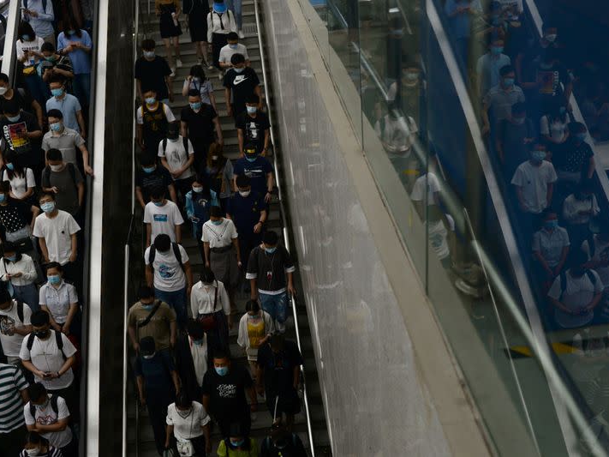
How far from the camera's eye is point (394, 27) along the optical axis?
3656 mm

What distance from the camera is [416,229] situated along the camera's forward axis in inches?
124

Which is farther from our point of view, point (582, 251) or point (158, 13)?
point (158, 13)

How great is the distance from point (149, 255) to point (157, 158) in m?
2.21

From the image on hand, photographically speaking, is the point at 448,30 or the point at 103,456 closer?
the point at 448,30

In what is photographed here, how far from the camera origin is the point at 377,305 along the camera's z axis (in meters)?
3.73

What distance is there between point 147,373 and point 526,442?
716cm

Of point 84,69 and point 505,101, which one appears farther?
point 84,69

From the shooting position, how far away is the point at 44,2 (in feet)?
40.0

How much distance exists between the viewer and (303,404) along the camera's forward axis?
9.50 metres

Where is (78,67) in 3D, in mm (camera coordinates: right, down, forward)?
(-2976, -2120, 11809)

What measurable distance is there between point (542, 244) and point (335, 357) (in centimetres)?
479

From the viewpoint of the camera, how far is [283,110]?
1067cm

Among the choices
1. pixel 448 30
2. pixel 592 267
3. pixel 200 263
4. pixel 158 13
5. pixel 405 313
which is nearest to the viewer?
pixel 592 267

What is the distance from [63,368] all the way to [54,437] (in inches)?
26.2

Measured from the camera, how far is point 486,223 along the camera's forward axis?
218cm

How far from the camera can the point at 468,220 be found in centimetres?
241

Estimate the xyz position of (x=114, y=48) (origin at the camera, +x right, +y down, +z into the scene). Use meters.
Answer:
(-2.61, -2.47, 12.30)

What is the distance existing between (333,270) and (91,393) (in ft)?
13.3

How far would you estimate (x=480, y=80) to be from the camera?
216 centimetres

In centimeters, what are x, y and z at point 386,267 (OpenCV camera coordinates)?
(31, 15, 338)

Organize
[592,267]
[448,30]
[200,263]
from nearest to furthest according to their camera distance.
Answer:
[592,267] < [448,30] < [200,263]

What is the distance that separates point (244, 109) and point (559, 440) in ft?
33.3
